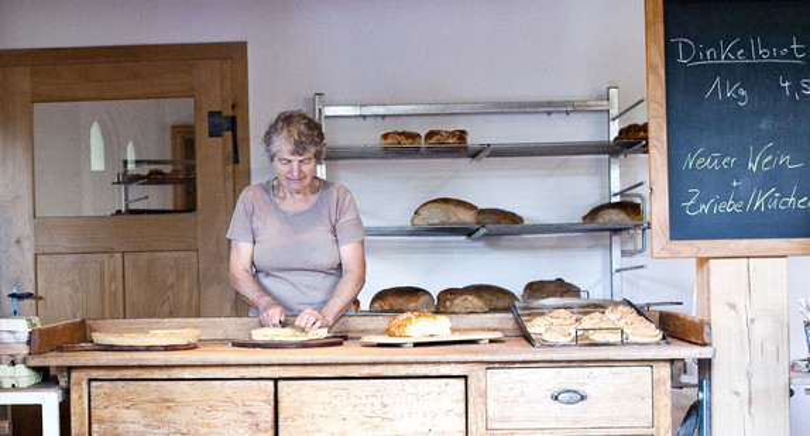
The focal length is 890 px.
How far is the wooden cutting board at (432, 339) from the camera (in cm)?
230.5
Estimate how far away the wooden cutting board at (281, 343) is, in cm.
229.3
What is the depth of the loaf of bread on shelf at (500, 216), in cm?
403.1
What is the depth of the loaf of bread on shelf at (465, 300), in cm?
393.9
